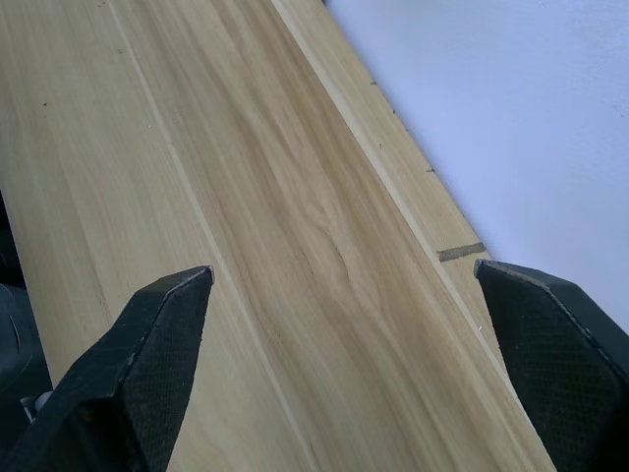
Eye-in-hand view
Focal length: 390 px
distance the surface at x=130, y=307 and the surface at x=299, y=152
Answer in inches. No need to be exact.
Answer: Looks like 10 in.
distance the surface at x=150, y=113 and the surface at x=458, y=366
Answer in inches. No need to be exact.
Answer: Looks like 11 in.
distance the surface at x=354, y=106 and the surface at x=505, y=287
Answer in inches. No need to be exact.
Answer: Looks like 11 in.
